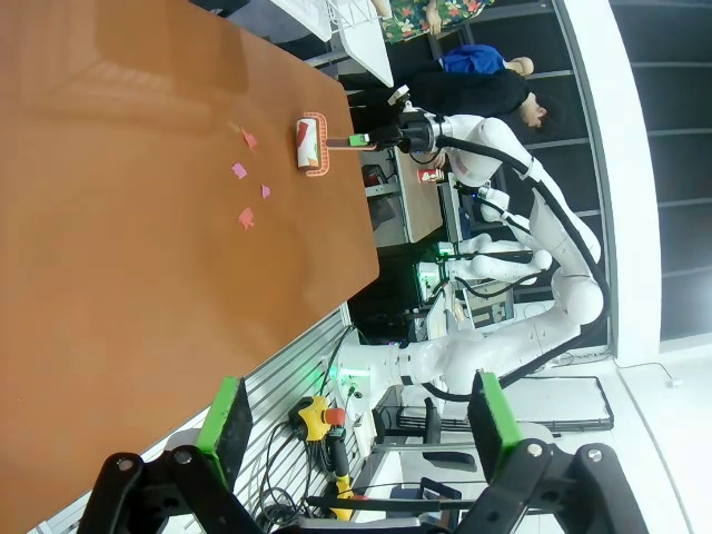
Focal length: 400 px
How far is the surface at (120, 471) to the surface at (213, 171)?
about 0.50 metres
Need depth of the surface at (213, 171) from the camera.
about 0.53 metres
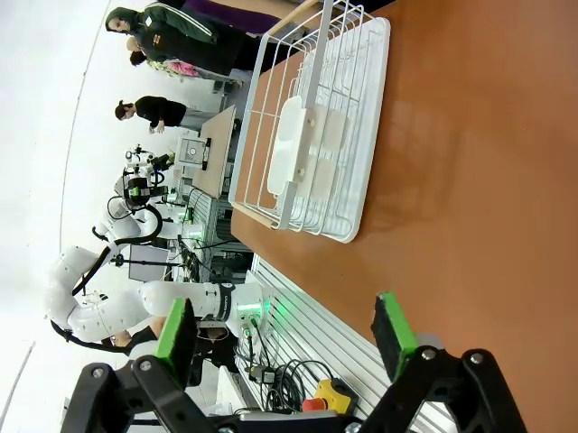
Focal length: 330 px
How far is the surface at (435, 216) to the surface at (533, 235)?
about 0.14 metres
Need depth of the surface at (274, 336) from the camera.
about 0.97 metres
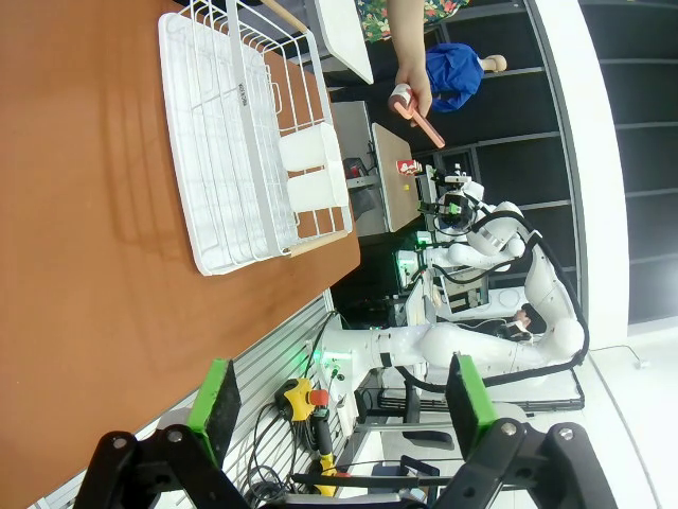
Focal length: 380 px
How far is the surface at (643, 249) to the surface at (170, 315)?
about 3.51 metres
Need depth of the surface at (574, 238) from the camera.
about 2.76 metres
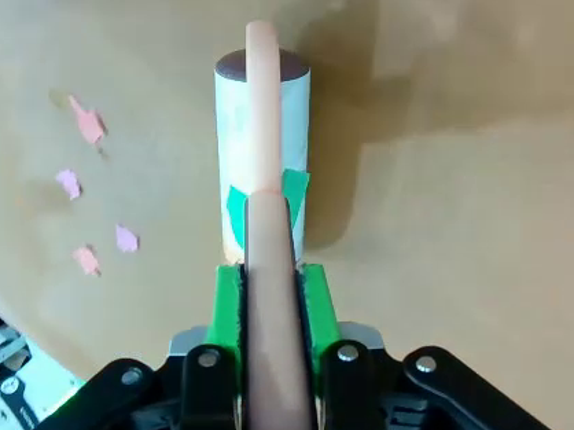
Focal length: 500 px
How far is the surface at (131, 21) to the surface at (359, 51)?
about 0.16 metres
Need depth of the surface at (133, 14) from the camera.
about 0.28 metres
